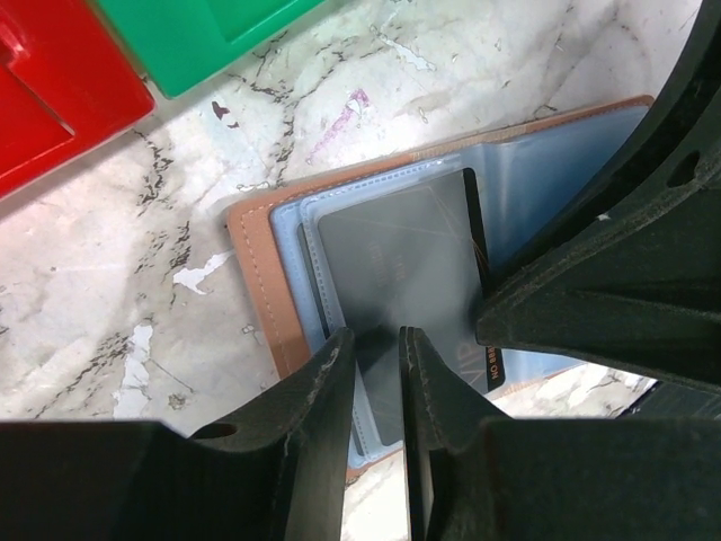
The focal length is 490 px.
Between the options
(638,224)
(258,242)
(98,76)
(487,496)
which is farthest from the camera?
(258,242)

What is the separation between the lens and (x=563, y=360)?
0.193m

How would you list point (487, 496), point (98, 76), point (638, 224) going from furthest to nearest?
point (638, 224) > point (98, 76) > point (487, 496)

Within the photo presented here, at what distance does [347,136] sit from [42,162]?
0.077 m

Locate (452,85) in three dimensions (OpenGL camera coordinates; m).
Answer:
(0.029, 0.058, -0.152)

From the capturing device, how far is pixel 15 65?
0.081 m

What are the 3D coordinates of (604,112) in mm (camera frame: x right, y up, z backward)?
(87, 56, -167)

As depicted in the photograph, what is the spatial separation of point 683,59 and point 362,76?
0.092 metres

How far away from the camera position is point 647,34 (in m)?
0.174

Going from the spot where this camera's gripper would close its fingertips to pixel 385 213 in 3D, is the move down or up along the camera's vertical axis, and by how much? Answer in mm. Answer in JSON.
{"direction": "up", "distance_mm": 38}

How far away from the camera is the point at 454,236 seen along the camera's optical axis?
0.512 feet

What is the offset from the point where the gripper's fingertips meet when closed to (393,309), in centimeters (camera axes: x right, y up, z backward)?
(0.5, 0.8, -0.6)

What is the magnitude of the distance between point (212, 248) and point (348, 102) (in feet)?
0.187

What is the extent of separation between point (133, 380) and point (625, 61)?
198 mm

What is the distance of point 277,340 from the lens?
14.6cm

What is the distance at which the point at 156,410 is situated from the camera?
148mm

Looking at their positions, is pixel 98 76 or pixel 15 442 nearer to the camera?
pixel 15 442

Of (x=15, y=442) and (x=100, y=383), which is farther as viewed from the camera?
(x=100, y=383)

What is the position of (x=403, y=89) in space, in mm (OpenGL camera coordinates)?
(13, 55, -147)

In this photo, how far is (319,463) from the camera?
84 millimetres

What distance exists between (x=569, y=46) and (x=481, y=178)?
59 millimetres

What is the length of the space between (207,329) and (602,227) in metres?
0.114

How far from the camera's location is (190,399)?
0.496 feet

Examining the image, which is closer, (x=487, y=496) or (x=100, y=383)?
(x=487, y=496)

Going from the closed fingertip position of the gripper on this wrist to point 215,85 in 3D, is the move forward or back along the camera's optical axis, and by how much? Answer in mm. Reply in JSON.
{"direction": "back", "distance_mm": 19}

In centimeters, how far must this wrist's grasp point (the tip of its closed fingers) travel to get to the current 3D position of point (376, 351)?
1.0

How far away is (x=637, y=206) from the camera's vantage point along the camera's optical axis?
0.116 meters
